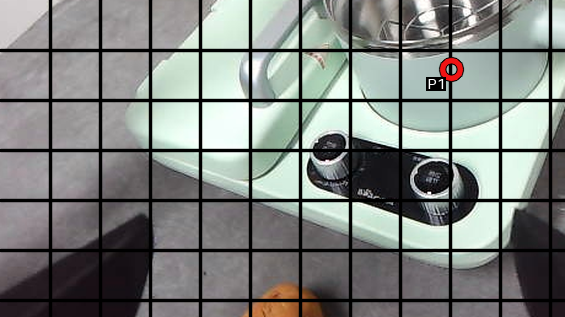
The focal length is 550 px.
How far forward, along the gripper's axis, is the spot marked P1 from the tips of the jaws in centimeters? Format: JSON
{"answer_cm": 24.2}
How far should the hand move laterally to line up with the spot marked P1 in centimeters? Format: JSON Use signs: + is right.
{"right_cm": 7.8}
